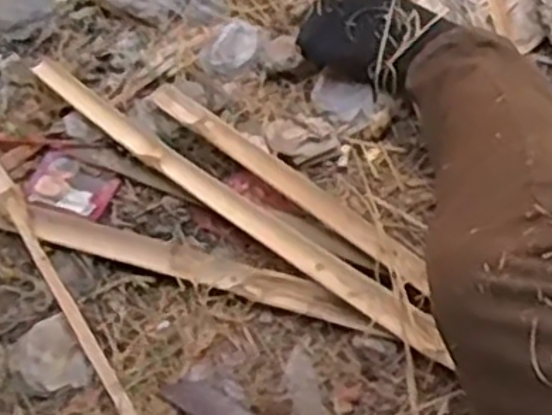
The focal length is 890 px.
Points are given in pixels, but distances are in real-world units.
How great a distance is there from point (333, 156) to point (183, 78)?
0.19 metres

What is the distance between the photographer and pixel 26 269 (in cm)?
87.2

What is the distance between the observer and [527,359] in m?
0.47

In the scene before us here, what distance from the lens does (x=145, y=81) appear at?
96.6 cm

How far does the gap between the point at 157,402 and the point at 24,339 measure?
0.14 metres

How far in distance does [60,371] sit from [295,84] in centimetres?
37.0

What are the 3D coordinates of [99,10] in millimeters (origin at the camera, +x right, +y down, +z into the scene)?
(-203, -229, 1035)

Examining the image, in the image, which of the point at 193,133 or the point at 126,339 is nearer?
the point at 126,339

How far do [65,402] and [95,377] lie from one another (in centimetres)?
3.1

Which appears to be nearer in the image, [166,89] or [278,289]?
[278,289]

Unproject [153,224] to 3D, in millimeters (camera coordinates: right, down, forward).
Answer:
(-118, 15, 889)

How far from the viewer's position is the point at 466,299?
49.9 centimetres

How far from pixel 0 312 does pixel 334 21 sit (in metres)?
0.42

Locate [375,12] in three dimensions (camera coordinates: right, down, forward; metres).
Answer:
(0.104, -0.203, 0.906)

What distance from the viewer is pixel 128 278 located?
857mm

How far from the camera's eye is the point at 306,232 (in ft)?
2.74

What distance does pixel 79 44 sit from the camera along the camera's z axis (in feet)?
3.34

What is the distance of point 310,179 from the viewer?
893 millimetres

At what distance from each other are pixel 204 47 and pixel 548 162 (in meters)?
0.49

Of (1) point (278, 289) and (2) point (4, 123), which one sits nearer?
(1) point (278, 289)

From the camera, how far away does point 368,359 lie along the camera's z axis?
0.79 meters
